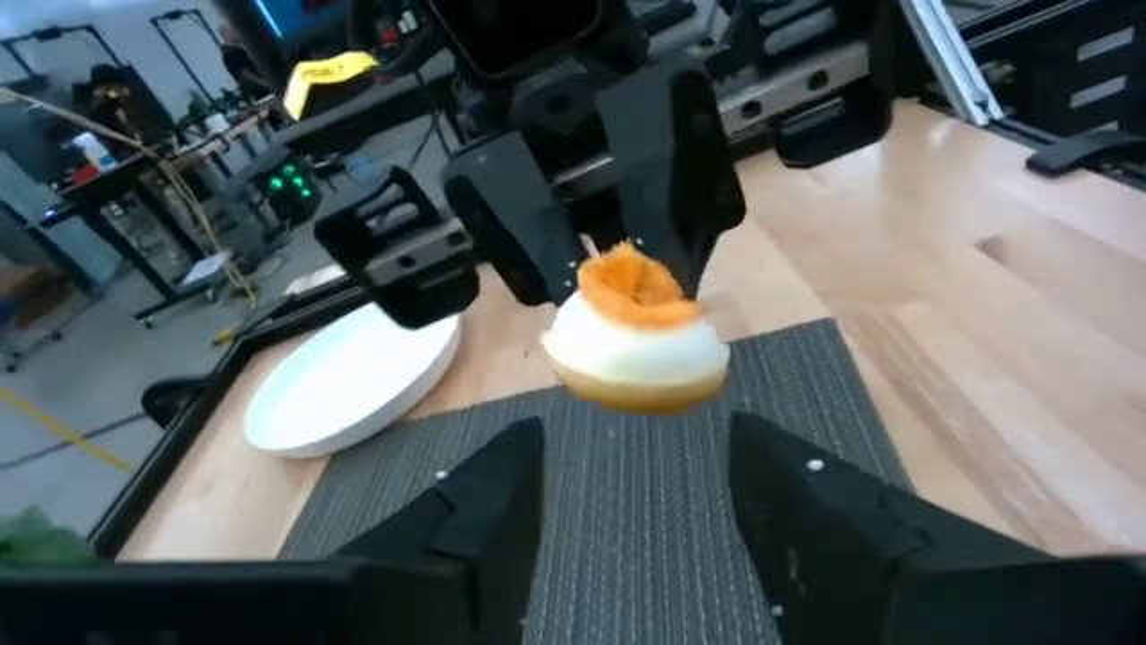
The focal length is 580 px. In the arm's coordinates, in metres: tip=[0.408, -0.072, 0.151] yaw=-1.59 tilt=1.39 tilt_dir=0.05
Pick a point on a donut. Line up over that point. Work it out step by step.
Donut: pixel (636, 350)
Spot straight below the gripper: (631, 430)
Gap right in the picture ≈ 0.006 m
Gap up in the picture ≈ 0.002 m
Picture right, in the arm's axes = (cos(yaw), sin(yaw)) = (cos(-1.59), sin(-1.59)) = (-0.019, -1.000)
Picture up, in the arm's axes = (-sin(yaw), cos(yaw)) = (1.000, -0.019)
Move = gap right × picture right + gap up × picture up = 0.006 × (-0.019, -1.000) + 0.002 × (1.000, -0.019) = (0.002, -0.006) m
New position = tip + move = (0.408, -0.072) + (0.002, -0.006) = (0.410, -0.078) m
Distance to move = √(0.002² + (-0.006)²) = 0.006 m
Already lined up (within 0.02 m)? 0.006 < 0.02, so yes
